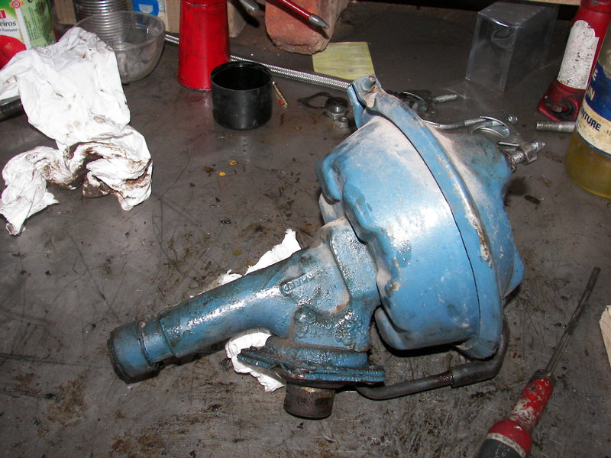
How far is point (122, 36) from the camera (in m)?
0.774
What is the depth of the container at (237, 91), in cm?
72.8
